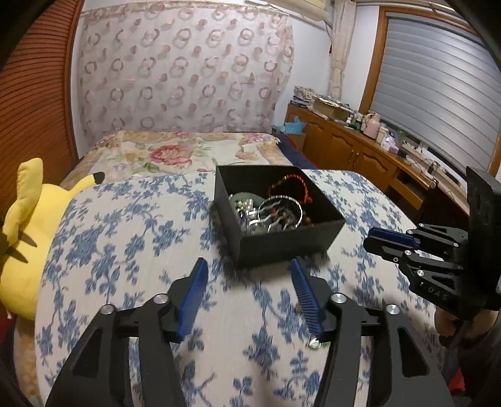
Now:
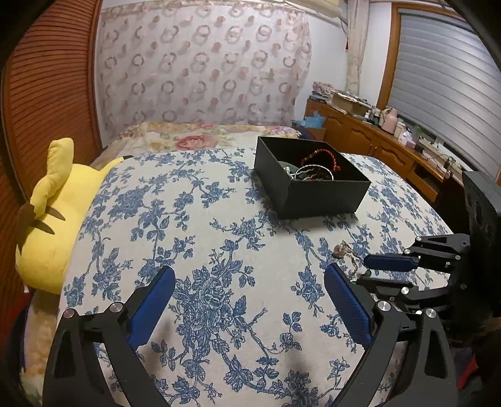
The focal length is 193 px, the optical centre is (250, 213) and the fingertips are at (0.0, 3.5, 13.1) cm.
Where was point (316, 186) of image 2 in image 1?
[275, 236]
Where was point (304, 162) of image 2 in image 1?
[272, 191]
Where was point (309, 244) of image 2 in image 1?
[267, 300]
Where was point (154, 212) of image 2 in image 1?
[106, 260]
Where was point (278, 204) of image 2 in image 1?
[234, 252]
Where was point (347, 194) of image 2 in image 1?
[316, 236]
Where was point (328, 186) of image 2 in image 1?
[291, 235]
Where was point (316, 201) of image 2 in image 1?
[277, 249]
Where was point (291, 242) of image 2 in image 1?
[247, 298]
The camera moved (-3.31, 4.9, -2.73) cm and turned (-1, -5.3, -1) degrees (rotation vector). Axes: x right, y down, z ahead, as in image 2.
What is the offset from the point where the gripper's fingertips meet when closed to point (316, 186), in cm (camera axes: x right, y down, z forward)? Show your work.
Same point in image 1: (275, 236)
Lens distortion: small
With the camera's turn undone = (275, 236) rotated by (1, 5.3, 1) degrees = (293, 234)
Shift in y = 234 - 186 = 48 px
Pixels from centre = 234 - 213 = 21 px
Depth = (focal length * move down - pixels from centre * move ahead) / shift = (193 * 4.9 - 21 * (-2.73)) / 48 = (945.7 - (-57.33)) / 48 = 1003.03 / 48 = 20.9 cm
Right of the camera: about 7.5 cm
Down from the camera: about -3.0 cm
From the fingertips = (right, down, depth) - fingertips = (7.5, -3.0, 20.9) - (0.0, 3.5, 13.1) = (7.5, -6.5, 7.8) cm
Between the fingers? no
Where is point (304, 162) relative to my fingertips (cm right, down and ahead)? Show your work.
Same point in image 1: (272, 191)
Lens distortion: too large to triangulate
Estimated depth: about 32.1 cm
Right of the camera: about 9.5 cm
Down from the camera: about -8.9 cm
From the fingertips = (right, down, depth) - fingertips = (9.5, -8.9, 32.1) - (0.0, 3.5, 13.1) = (9.5, -12.4, 19.0) cm
Between the fingers? no
